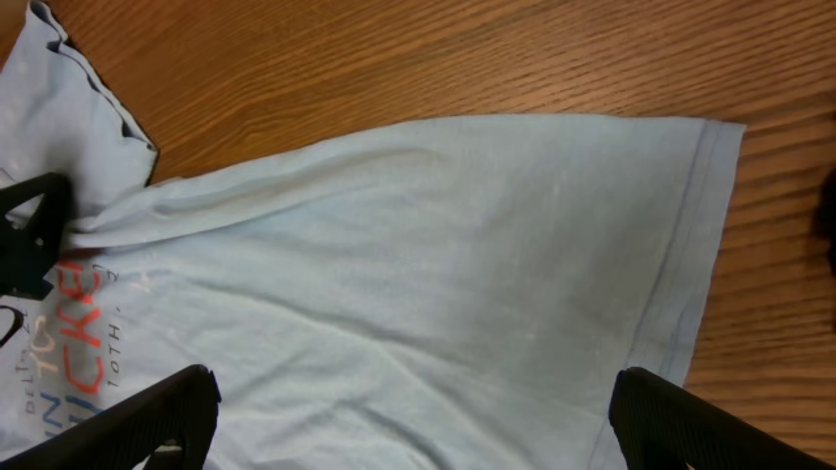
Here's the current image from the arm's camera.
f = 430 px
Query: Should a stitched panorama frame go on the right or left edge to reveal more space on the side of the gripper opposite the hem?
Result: Left
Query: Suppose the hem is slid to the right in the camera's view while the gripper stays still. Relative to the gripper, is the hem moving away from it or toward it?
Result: Away from it
